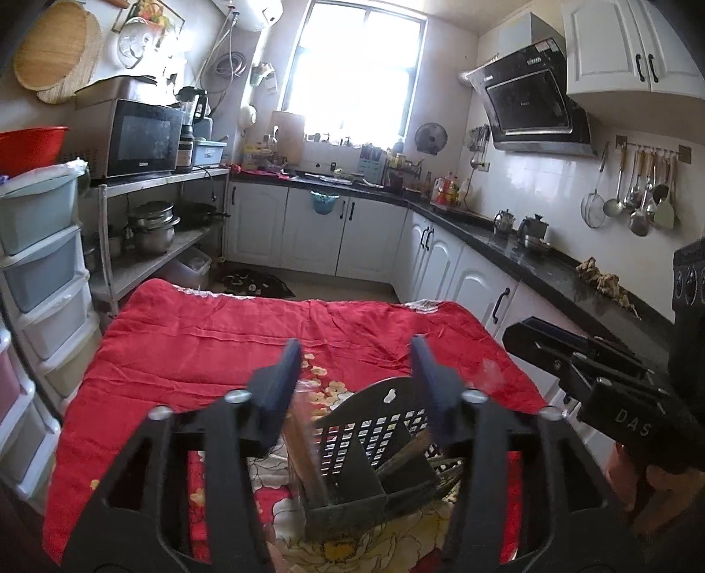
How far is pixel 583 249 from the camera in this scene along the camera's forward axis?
0.917m

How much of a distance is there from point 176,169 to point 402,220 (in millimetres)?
1457

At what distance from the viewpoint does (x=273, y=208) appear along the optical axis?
174.9cm

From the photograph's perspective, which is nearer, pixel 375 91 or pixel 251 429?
pixel 251 429

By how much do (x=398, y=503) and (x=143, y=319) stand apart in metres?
0.493

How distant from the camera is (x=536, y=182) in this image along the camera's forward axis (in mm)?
1250

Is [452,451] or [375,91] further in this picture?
[375,91]

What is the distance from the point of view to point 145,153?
0.679 m

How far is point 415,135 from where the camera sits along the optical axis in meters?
2.105

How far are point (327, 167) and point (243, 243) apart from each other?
0.964 metres

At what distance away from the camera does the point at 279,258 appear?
6.295 ft

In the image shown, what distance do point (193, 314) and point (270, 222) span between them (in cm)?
143.1

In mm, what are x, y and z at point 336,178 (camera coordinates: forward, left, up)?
(2085, 122, 827)

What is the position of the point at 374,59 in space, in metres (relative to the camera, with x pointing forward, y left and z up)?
(1.891, -0.210, 2.048)

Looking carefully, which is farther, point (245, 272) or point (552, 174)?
point (245, 272)

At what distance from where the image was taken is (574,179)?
37.39 inches

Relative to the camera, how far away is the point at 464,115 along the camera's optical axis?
2.030 meters

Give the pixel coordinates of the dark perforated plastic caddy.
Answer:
(374, 459)
